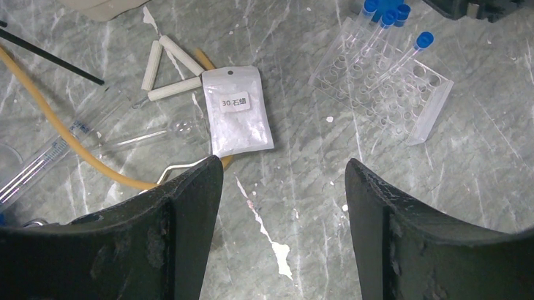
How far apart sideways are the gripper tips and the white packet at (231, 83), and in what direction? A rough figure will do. 6 centimetres left
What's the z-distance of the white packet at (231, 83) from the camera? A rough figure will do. About 33 centimetres
